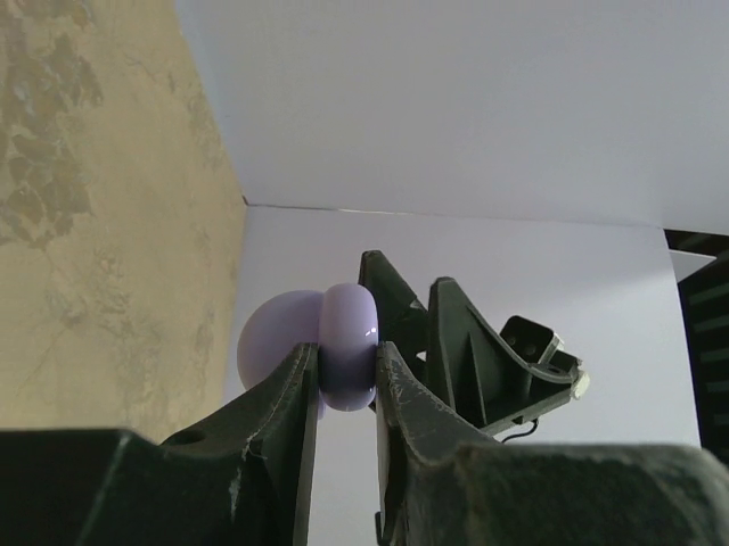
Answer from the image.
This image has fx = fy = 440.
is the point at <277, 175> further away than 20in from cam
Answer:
Yes
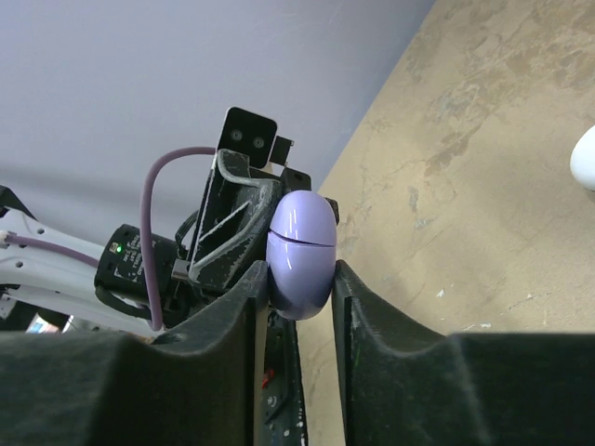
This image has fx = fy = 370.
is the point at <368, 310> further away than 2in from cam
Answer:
Yes
